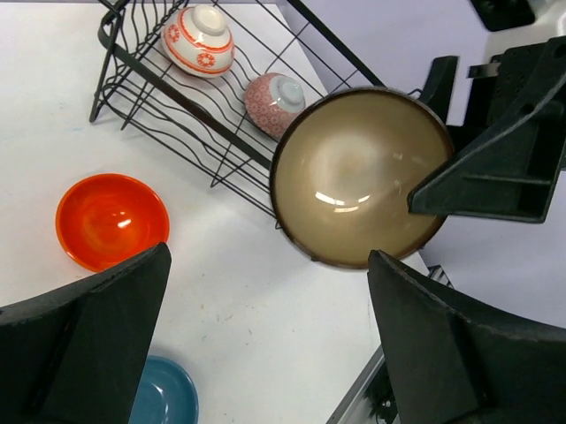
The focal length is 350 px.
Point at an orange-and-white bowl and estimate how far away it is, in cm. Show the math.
Location: (197, 39)
Edges: (165, 51), (231, 34)
Size in the image = √((231 - 165)² + (51 - 34)²) = 68 px
Actual size ≈ 9.9 cm
Depth = focal length × actual size / size in the image = 350 × 9.9 / 68 = 51.0 cm
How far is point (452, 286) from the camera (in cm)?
82.9
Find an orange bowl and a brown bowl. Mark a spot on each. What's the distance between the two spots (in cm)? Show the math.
Orange bowl: at (110, 218), depth ≈ 38.8 cm
Brown bowl: at (355, 154), depth ≈ 23.1 cm
Difference across the image ≈ 24.6 cm
Depth difference = 38.8 - 23.1 = 15.7 cm
Total distance = √(difference across the image² + depth difference²) = √(24.6² + 15.7²) = 29.2 cm
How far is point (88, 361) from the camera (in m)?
0.09
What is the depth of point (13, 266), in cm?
34.4
